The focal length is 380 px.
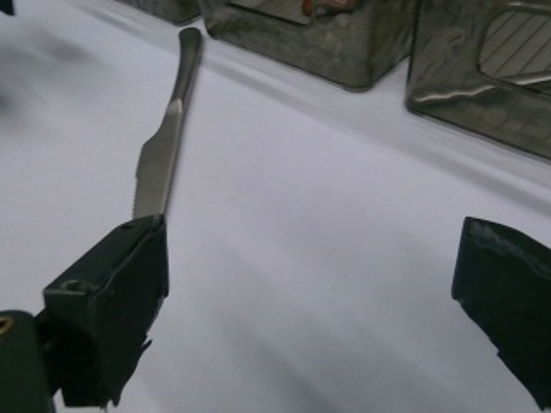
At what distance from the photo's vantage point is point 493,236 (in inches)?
3.18

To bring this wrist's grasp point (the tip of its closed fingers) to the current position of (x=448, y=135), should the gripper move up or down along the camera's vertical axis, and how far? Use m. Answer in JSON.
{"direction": "up", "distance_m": 0.042}

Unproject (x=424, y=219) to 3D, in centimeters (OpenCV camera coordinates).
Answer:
(6.1, 0.5, 15.4)

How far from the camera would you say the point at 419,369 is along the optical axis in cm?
11.8

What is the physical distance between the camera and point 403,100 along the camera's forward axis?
20.5 centimetres

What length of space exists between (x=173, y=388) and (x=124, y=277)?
0.073 m

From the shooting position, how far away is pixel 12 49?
0.326 metres

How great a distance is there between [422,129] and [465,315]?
9.8cm

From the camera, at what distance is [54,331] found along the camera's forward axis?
0.203ft

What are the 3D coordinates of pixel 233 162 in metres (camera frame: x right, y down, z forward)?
(-0.022, -0.023, 0.193)

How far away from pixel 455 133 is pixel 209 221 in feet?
0.415

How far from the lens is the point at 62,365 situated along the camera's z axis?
2.48 inches

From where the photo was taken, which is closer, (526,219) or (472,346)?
(472,346)

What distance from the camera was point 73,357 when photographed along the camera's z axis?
6.2 cm

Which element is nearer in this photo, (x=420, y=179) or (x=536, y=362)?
(x=536, y=362)

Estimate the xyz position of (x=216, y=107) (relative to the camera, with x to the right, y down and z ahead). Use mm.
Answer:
(-36, -60, 226)

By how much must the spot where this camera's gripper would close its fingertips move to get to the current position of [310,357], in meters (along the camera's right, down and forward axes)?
(0.004, 0.044, 0.013)

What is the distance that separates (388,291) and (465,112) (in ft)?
0.328

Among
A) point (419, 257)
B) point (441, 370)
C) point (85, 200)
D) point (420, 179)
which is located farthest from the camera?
point (85, 200)

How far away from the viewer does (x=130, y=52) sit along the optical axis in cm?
29.1

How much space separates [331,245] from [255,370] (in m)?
0.056

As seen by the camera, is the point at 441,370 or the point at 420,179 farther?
the point at 420,179

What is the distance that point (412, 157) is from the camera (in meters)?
0.178

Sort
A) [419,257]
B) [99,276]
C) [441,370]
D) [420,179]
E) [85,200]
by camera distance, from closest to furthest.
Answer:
[99,276]
[441,370]
[419,257]
[420,179]
[85,200]

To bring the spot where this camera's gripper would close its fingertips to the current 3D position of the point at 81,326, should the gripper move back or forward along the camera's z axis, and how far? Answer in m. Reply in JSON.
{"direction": "back", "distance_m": 0.051}

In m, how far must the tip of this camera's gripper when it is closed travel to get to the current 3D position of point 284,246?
0.045

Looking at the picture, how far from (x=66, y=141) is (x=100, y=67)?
0.282ft
